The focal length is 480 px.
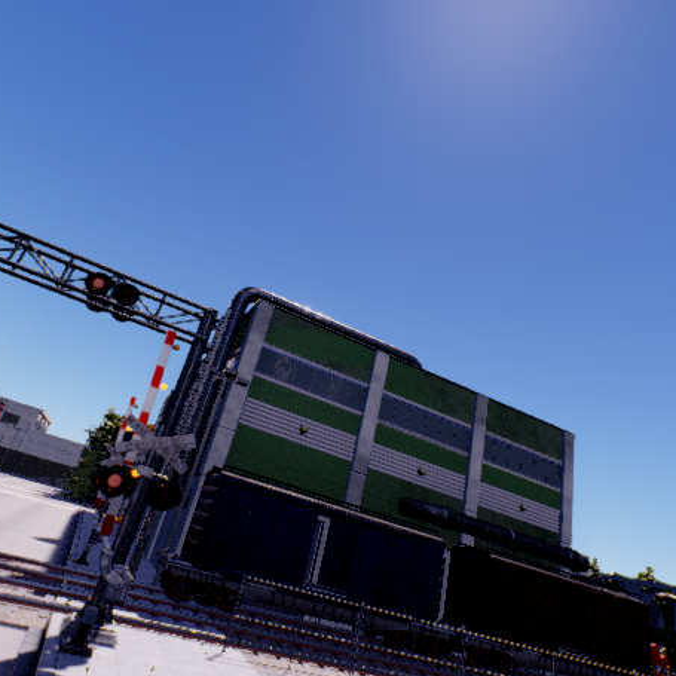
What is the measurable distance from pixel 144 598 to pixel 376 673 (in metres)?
8.44

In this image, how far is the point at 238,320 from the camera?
2723 centimetres

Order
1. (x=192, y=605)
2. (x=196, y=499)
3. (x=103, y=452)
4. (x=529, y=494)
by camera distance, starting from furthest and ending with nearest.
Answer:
(x=103, y=452), (x=529, y=494), (x=196, y=499), (x=192, y=605)

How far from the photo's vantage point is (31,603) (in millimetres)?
12439

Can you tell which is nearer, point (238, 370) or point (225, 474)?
point (225, 474)

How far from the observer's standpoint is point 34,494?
6316 centimetres

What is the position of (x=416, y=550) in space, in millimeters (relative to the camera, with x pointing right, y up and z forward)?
(3501, -9631, 22053)

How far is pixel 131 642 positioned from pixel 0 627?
306 centimetres

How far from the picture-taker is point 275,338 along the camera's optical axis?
89.3 feet

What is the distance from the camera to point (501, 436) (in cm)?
3292

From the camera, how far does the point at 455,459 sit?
101ft

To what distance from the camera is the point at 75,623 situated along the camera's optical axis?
1109cm

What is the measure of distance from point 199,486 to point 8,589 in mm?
9857

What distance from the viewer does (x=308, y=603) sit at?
19411 mm

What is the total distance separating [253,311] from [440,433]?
46.3ft

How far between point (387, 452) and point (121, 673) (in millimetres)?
20151

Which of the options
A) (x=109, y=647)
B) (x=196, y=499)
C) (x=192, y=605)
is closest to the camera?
(x=109, y=647)

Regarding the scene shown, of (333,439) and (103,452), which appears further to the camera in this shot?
(103,452)

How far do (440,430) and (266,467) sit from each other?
11.8 m

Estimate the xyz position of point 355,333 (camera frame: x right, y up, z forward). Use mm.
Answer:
(1087, 221, 30629)

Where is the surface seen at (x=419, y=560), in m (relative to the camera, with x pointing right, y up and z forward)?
(3.62, -10.06, 22.00)

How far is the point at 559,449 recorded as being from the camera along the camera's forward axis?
115 ft

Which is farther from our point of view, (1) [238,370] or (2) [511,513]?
(2) [511,513]
